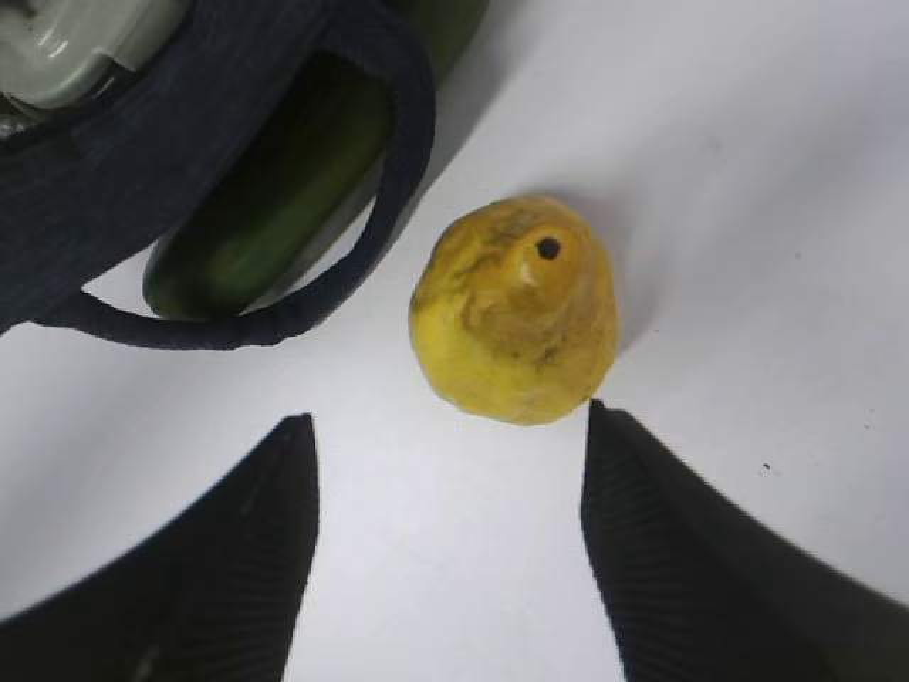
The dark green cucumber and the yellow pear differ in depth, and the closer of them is the yellow pear.
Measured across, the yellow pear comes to seven centimetres.
